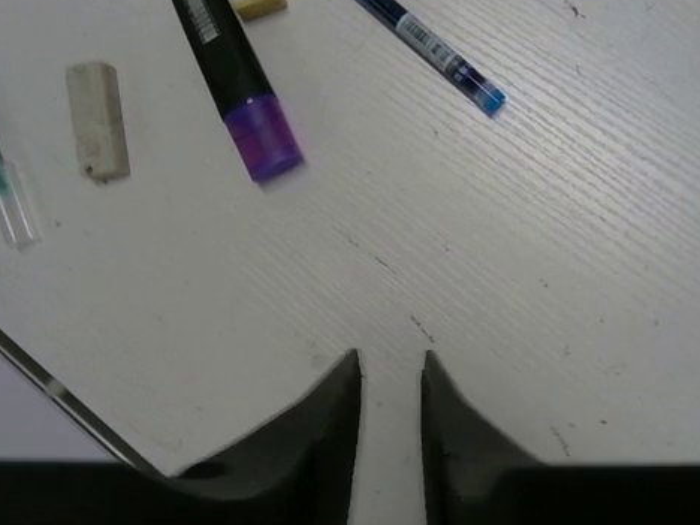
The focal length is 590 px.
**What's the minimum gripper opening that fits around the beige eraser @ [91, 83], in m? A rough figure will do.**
About 0.02 m across.

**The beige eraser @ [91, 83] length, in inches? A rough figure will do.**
About 2 in.

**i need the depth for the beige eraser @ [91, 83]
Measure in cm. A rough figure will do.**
It's 28 cm away.

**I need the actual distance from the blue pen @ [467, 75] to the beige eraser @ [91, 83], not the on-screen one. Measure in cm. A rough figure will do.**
Roughly 18 cm.

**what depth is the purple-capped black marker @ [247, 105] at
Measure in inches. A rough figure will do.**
Its depth is about 10 in.

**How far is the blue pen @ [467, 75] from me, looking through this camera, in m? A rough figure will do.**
About 0.25 m from the camera.

